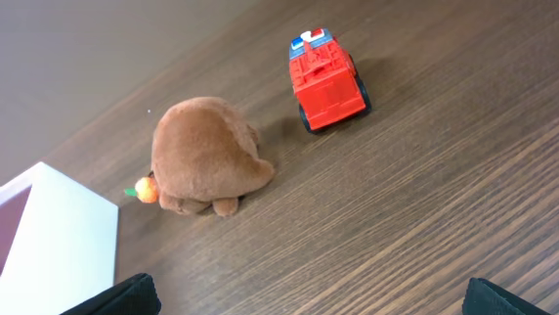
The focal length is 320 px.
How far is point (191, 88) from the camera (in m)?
0.477
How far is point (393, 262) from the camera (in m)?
0.212
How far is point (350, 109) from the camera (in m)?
0.268
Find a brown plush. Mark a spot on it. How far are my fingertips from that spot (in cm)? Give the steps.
Where the fingertips would meet: at (309, 291), depth ≈ 9.5 cm
Brown plush: at (209, 169), depth ≈ 25.5 cm
Ahead = object depth - fingertip depth = 25.5 - 9.5 = 16.0 cm
Right of the fingertips ≈ -8.0 cm
Down from the fingertips ≈ -3.9 cm
Distance = √(ahead² + right² + down²) = √(16.0² + (-8.0)² + (-3.9)²) = 18.3 cm
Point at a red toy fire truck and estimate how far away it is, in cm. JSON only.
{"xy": [328, 87], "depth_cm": 25.0}
